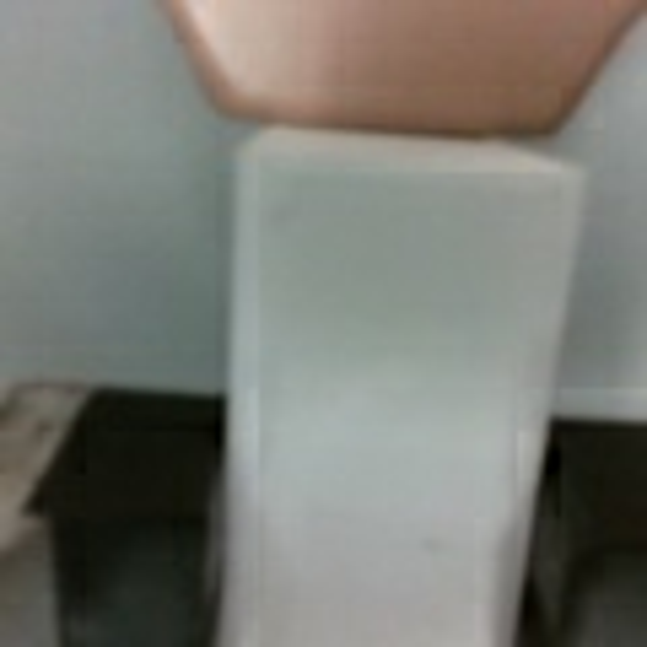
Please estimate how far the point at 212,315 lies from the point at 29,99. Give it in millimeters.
42 mm.
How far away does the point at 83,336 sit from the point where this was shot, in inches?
5.4 in.
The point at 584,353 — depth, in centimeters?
14.0 cm.
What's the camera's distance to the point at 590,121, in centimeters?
12.5 cm.
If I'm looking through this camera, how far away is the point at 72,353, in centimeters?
13.7 cm.
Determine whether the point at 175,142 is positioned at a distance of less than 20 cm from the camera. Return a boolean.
True
